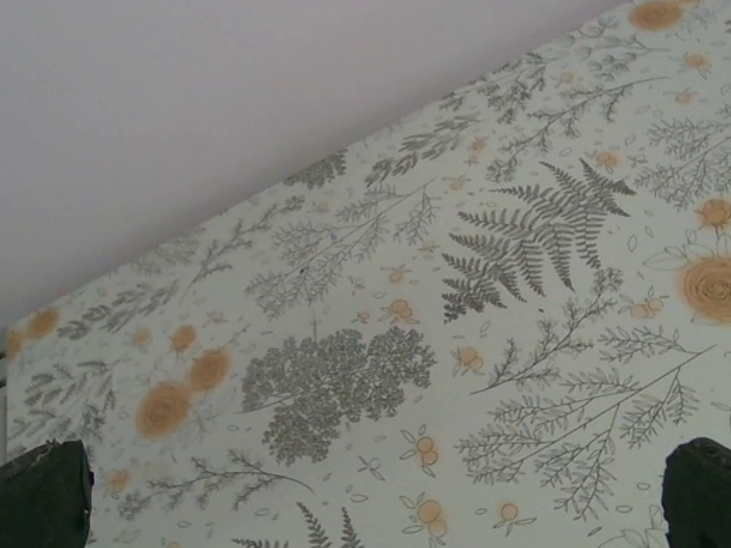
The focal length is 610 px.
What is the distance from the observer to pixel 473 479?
0.34 metres

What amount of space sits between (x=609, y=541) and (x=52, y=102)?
42.7 centimetres

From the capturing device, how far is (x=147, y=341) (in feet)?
1.51

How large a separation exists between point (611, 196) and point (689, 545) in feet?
1.17

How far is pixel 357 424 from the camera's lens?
37.5 cm

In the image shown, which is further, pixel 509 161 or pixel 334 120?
pixel 334 120

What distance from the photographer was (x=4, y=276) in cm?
49.3

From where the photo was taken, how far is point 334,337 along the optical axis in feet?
1.36

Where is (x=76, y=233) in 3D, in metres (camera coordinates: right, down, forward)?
(-0.233, -0.033, 0.488)

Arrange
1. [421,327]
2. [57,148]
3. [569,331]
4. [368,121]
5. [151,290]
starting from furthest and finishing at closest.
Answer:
[368,121] → [151,290] → [57,148] → [421,327] → [569,331]

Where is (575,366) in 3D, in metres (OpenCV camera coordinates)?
(0.122, 0.054, 0.355)

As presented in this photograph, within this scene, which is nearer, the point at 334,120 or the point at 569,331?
the point at 569,331

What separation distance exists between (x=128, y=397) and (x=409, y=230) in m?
0.23

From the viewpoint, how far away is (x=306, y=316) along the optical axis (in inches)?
16.94

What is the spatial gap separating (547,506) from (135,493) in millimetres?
252

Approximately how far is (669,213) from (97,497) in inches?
16.31

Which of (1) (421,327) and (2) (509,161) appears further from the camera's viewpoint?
(2) (509,161)

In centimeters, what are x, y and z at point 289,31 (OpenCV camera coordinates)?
(-5.5, -17.5, 43.4)

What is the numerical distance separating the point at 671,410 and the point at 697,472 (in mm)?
273

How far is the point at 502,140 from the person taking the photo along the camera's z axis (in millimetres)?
468

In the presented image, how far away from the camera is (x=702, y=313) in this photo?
13.83 inches

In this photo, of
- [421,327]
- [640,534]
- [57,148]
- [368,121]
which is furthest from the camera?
[368,121]

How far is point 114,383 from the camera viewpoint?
0.45 m
